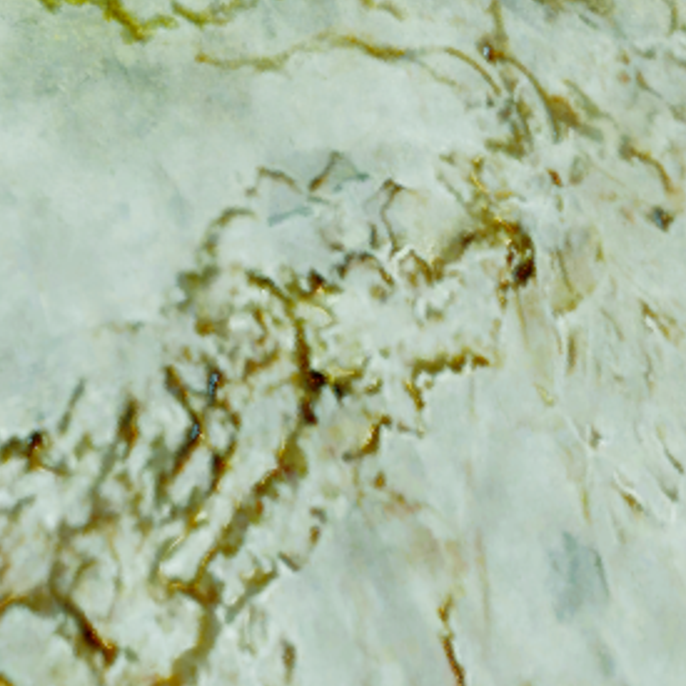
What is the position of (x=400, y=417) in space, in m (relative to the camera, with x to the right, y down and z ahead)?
(0.13, 0.17, 2.18)

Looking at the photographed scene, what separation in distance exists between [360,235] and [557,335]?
60 cm

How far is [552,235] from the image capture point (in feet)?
7.64

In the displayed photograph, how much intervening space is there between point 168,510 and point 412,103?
1259 millimetres

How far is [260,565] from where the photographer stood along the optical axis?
2.02 metres

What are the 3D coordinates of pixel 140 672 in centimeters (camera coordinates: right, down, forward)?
(-46, 70, 192)

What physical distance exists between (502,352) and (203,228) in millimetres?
865

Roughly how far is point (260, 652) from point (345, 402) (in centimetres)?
59

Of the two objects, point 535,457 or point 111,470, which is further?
point 535,457

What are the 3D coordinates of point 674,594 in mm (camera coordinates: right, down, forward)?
(812, 595, 2358)

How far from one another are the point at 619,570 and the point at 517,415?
1.46 feet

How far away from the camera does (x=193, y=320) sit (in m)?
2.02

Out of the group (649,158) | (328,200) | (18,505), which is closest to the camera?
(18,505)

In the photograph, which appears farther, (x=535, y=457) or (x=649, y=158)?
(x=649, y=158)

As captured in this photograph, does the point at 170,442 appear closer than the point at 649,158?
Yes

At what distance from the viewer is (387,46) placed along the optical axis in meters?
2.23

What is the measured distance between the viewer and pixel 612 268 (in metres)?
2.37

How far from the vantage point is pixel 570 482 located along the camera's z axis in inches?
90.9

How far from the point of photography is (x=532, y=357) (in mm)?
2292

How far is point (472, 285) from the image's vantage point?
2.25m

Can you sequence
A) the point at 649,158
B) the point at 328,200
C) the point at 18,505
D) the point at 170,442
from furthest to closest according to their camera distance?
the point at 649,158 > the point at 328,200 > the point at 170,442 > the point at 18,505

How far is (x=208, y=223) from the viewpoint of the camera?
2052 mm

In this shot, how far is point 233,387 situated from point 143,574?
0.46m
